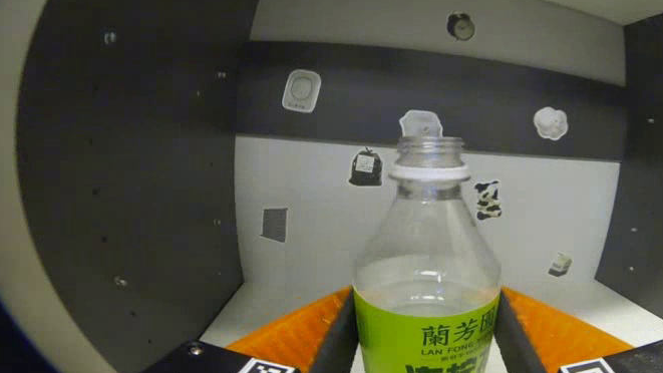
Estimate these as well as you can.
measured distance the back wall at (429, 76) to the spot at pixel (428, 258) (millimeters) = 257
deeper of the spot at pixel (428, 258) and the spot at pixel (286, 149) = spot at pixel (286, 149)
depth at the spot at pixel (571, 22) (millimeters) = 258
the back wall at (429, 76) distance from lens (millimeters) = 302
